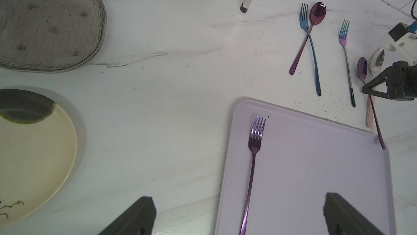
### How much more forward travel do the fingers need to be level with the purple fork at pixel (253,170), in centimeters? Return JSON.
{"estimate_cm": 15.7}

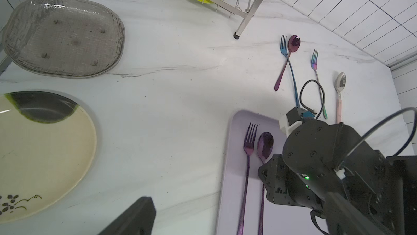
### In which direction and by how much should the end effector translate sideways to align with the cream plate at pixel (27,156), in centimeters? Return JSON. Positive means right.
{"right_cm": -26.2}

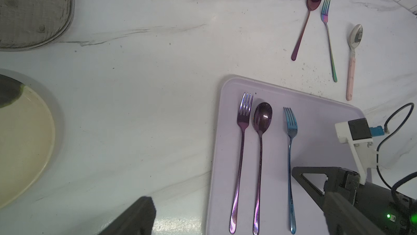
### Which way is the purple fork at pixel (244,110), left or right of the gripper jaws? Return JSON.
{"estimate": "right"}

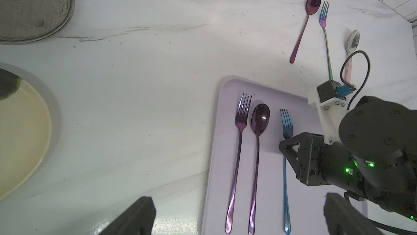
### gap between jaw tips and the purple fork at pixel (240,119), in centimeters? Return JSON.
{"estimate_cm": 22.6}

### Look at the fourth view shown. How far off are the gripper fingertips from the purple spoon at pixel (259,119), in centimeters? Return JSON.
{"estimate_cm": 23.2}

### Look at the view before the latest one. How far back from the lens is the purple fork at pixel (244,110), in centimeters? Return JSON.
{"estimate_cm": 32.3}

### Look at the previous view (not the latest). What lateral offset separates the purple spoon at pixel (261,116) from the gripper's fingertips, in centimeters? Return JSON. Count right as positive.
{"right_cm": 6.1}

